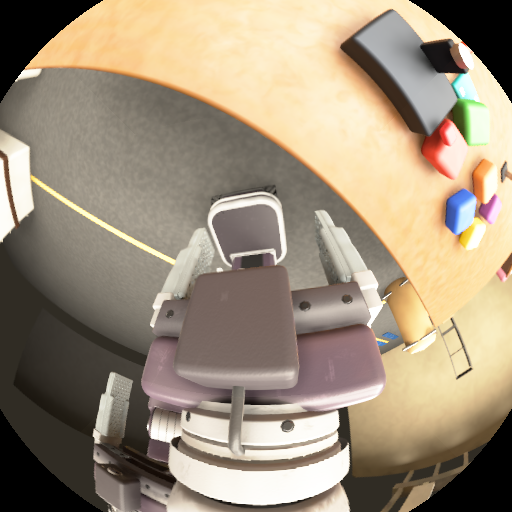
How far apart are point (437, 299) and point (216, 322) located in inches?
39.65

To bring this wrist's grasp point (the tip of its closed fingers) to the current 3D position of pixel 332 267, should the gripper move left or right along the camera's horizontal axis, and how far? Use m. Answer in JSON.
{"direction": "right", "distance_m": 0.045}

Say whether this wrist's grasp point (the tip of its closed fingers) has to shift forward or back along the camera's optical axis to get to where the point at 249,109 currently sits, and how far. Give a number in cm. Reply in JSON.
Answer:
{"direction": "forward", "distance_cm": 2.6}

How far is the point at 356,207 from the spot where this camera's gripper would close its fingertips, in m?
0.22

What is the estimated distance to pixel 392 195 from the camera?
251 millimetres

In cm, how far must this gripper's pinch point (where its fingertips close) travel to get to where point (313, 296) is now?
9.7

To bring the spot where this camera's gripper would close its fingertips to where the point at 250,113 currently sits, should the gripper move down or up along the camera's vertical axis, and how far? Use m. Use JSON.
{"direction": "up", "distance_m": 0.168}

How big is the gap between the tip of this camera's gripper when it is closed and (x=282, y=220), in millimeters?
780

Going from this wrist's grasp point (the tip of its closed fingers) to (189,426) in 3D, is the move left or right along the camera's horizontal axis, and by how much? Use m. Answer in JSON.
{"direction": "left", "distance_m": 0.025}

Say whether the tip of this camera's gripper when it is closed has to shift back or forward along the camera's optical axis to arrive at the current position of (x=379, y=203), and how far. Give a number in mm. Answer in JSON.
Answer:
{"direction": "forward", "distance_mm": 108}

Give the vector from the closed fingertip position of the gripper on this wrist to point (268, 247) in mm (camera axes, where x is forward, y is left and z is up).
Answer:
(862, -67, 27)

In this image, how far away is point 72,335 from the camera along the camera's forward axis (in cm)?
421.4

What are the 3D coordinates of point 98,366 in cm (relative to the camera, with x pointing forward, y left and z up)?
(432.6, 648.4, -454.9)

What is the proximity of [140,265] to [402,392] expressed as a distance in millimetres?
6490

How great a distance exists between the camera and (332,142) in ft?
0.68

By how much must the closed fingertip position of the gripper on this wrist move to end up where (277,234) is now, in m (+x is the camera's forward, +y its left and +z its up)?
(0.803, -0.112, 0.094)

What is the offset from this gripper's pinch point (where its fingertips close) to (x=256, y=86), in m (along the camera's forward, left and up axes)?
(0.003, 0.004, 0.198)

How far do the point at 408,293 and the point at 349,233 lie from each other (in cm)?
110.0

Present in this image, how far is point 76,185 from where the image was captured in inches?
35.03

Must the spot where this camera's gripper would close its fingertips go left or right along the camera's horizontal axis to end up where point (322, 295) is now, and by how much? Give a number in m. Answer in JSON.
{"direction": "right", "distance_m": 0.023}
